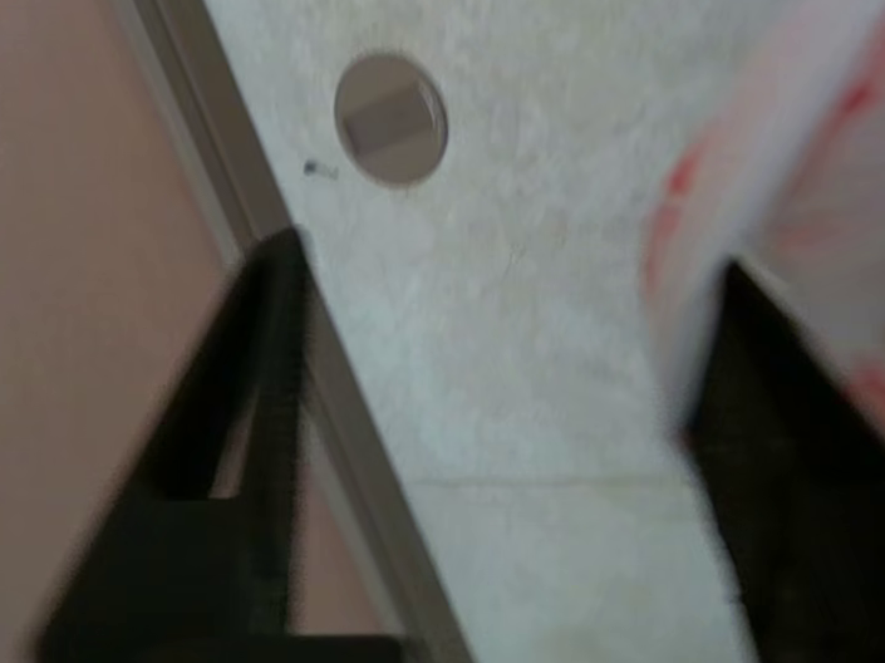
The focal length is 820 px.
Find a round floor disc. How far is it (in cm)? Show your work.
Position in the image: (391, 119)
Endpoints: (378, 53), (404, 186)
Apparent span = √((404 − 378)² + (186 − 53)²) = 136 px
Physical span ≈ 6.1 cm
Depth = focal length × physical span / apparent span = 820 × 6.1 / 136 = 36.8 cm
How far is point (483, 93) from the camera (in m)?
0.348
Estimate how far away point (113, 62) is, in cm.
37.0
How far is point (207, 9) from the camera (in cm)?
41.3
